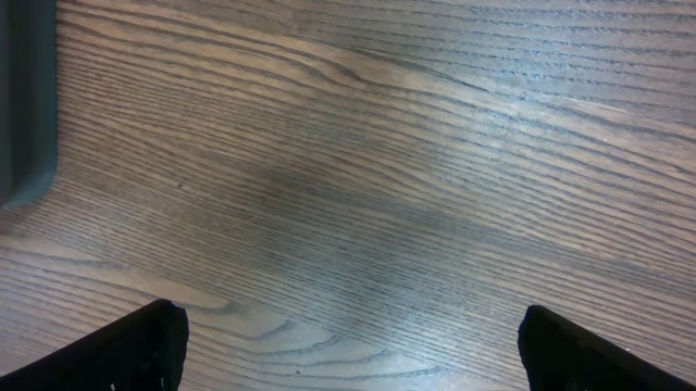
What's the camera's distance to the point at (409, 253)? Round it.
The camera is 20 centimetres from the point at (409, 253).

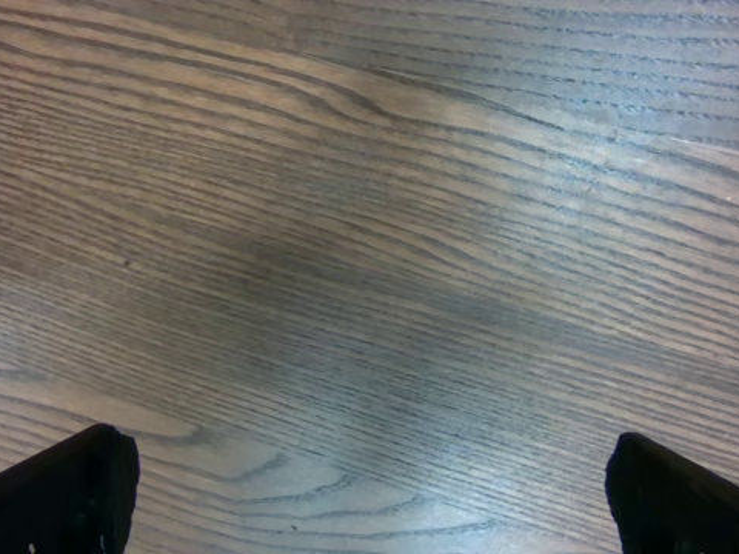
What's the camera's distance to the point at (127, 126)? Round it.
The camera is 20 centimetres from the point at (127, 126).

